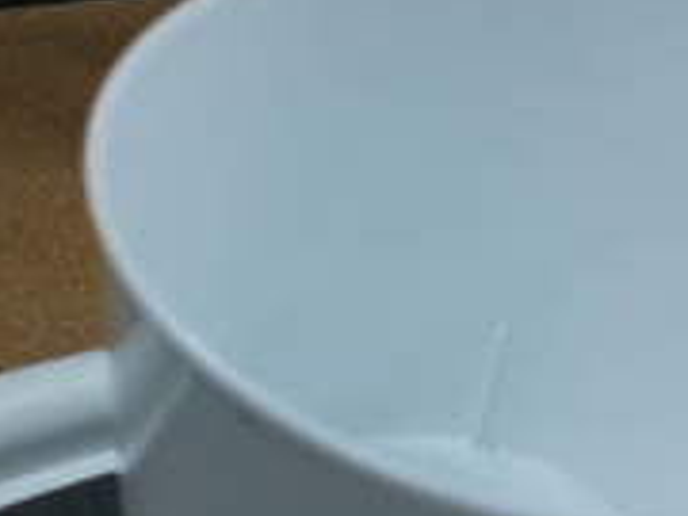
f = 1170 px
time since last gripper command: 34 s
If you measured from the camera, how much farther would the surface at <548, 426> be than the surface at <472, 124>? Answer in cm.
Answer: 2
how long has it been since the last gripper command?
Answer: It's been 34 s since the last gripper command.
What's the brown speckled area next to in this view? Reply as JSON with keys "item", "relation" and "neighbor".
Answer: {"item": "brown speckled area", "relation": "next to", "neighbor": "white round container"}
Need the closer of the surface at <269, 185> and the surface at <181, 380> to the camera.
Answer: surface at <181, 380>
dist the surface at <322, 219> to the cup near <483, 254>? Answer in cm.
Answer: 2
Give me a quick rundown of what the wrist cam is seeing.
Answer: Close-up, slightly blurry view into a pale white round container that fills most of the frame, with a thin raised line on the inside wall near the bottom. A white bar-like piece meets its outside at lower left. Behind it on the left is a brown speckled surface, with dark bits at the top and bottom left.
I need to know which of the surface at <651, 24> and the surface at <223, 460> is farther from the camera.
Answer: surface at <651, 24>
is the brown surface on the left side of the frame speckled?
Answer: Yes, it has a fine speckled texture.
